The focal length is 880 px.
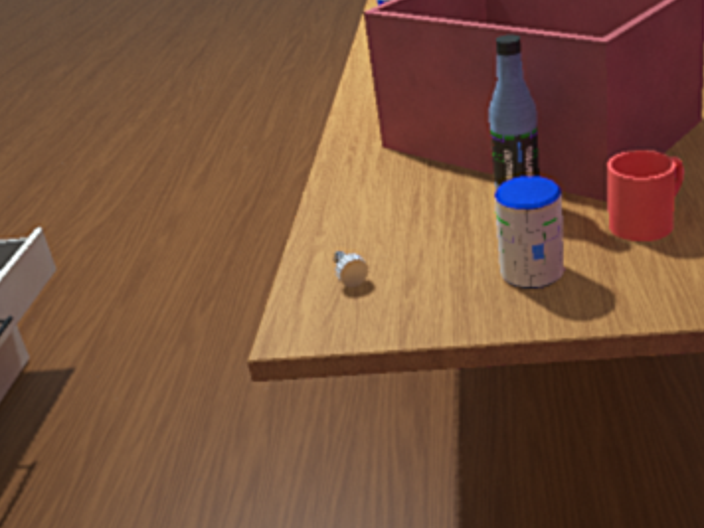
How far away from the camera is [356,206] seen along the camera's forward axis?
1226 millimetres

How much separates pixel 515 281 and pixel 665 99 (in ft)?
1.33

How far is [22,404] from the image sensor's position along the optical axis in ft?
6.67

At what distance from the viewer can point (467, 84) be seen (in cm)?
120.2

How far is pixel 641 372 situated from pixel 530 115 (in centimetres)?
90.5

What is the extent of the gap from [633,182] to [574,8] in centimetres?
47.0

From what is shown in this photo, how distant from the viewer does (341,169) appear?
4.398ft

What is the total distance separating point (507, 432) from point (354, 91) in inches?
28.17

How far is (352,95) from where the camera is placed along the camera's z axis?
5.273 ft

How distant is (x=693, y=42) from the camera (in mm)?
1208

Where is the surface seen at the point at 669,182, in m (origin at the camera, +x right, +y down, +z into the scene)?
(0.374, -0.095, 1.006)

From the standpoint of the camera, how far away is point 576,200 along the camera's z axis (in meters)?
1.15

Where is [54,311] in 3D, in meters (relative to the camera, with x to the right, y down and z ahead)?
(-0.764, 0.120, 2.353)

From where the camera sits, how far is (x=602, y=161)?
110.7cm

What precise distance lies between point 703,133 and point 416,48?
1.474 ft

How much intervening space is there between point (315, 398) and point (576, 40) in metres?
1.07

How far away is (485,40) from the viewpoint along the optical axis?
3.755 ft

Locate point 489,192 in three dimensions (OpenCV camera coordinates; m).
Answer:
(0.191, -0.098, 1.204)
